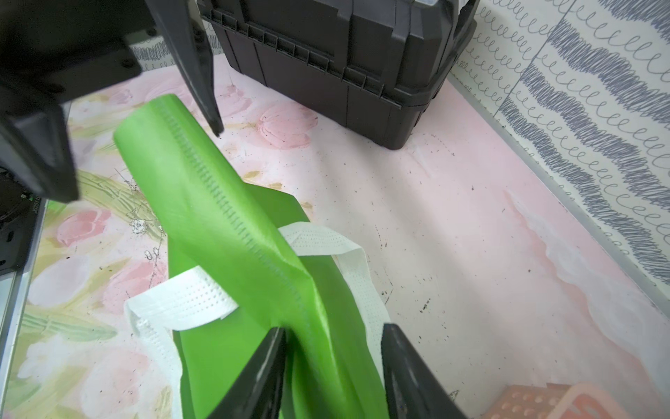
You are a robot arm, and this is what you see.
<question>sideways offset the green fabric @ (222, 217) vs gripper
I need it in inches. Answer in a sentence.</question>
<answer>Taken left-right from the claw, the green fabric is located 1.7 inches to the left.</answer>
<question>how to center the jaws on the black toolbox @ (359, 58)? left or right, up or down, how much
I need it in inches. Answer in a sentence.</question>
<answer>The gripper is lined up with the black toolbox once it moves 1.2 inches to the right and 4.3 inches up.</answer>
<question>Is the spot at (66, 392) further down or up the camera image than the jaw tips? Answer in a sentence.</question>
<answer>In the camera image, the spot at (66, 392) appears further down.</answer>
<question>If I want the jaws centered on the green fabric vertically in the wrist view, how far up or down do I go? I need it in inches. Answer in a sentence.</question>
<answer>Looking through the wrist camera, the vertical separation between the gripper's forward line and the green fabric is 1.7 inches up.</answer>
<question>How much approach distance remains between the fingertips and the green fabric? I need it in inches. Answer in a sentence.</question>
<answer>Only counting the approach direction, the green fabric is forward of the fingertip plane by 0.6 inches.</answer>
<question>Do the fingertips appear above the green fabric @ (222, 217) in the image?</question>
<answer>No.</answer>
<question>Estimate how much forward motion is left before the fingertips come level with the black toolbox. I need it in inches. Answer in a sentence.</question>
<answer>Projected onto the approach axis, the distance from the fingertips to the black toolbox comes to 10.9 inches.</answer>
